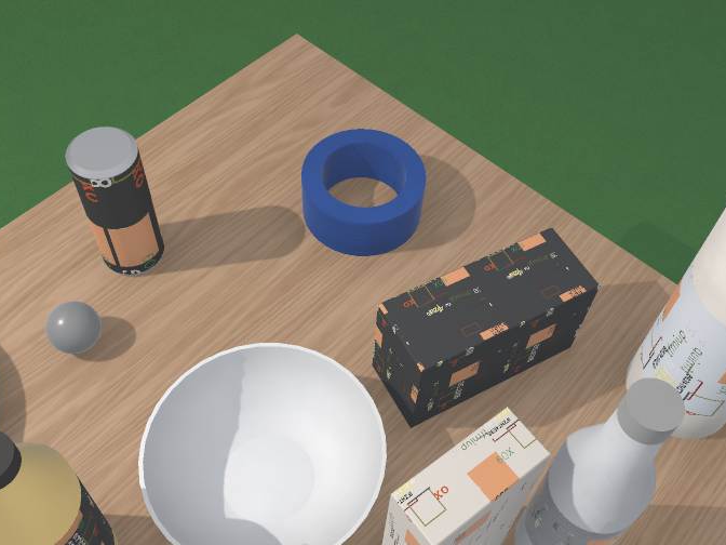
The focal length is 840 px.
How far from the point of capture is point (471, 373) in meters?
0.64

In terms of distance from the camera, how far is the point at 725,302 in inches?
20.87

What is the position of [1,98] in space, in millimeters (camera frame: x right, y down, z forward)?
(-812, -390, 1910)

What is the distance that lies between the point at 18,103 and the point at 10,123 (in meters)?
0.06

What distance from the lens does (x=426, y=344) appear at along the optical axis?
59.5cm

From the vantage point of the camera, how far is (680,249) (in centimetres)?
173.6

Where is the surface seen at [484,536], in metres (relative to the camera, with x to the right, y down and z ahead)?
(0.077, 0.168, 0.531)

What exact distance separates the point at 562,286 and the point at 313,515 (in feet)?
0.82

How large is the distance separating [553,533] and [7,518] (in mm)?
325

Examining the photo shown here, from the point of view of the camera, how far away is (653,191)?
1823mm

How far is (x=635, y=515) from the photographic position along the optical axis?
485mm

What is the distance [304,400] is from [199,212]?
0.23m

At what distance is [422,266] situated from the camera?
0.75m

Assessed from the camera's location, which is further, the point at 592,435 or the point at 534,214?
the point at 534,214

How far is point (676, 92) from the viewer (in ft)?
6.58

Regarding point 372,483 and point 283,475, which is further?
point 283,475

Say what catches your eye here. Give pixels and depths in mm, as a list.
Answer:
- box [480, 324]: 605 mm
- can [116, 198]: 647 mm
